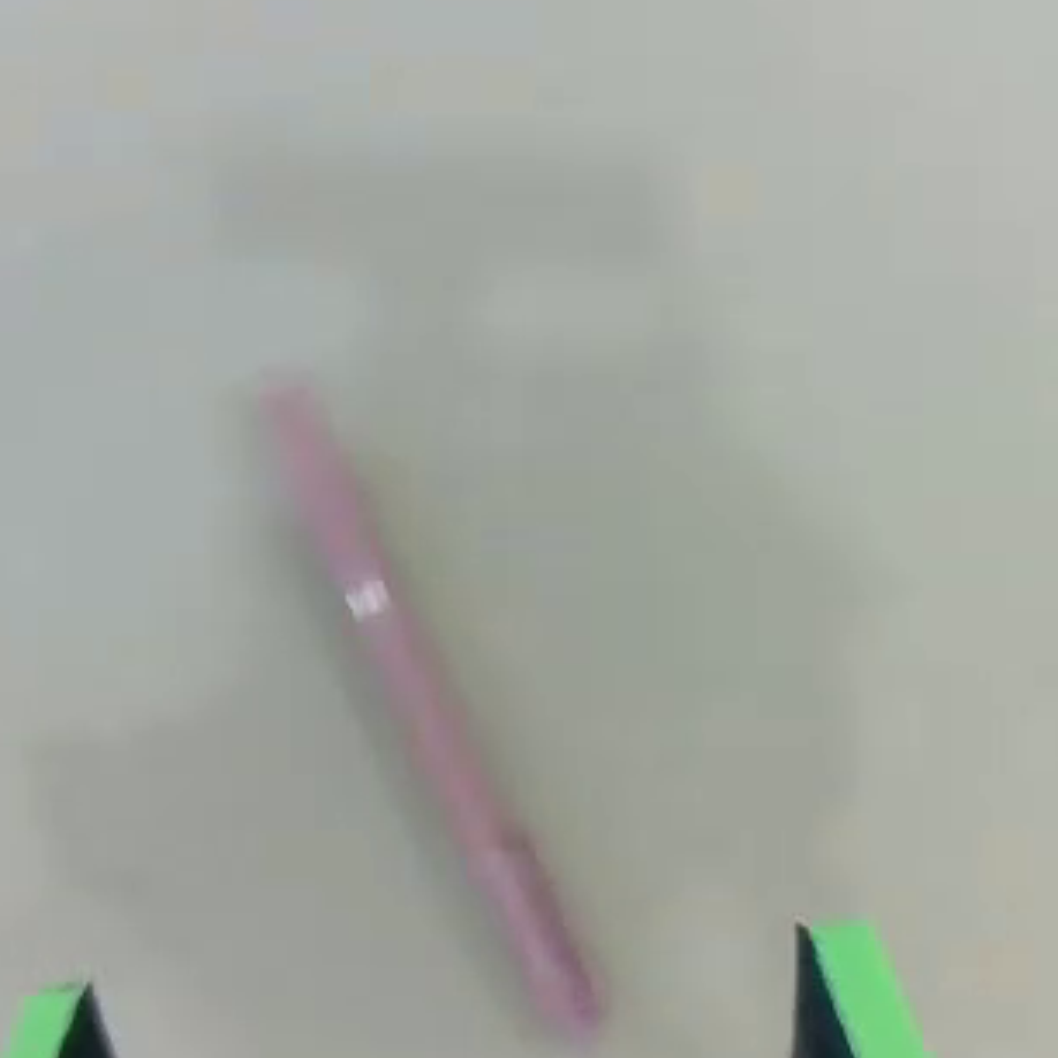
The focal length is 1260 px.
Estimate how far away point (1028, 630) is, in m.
0.23
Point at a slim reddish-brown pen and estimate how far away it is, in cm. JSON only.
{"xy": [506, 869], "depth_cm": 24.2}
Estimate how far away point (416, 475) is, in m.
0.23
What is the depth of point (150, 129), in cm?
22.3
